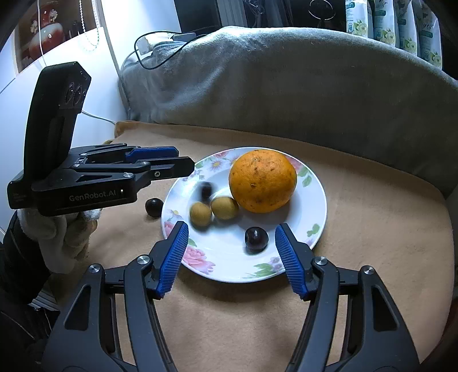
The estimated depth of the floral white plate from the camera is 16.0 cm.
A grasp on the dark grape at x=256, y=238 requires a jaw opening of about 2.2 cm.
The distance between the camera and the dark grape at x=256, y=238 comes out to 15.6 cm.
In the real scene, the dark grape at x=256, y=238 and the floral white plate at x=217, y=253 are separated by 4.1 cm, point to point.
